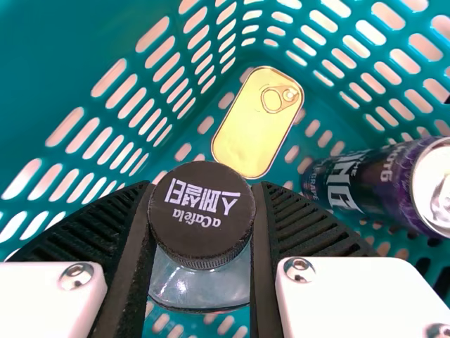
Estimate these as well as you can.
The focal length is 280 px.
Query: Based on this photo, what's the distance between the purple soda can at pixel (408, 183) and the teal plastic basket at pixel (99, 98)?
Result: 17.2 centimetres.
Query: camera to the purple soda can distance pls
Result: 14.7 centimetres.
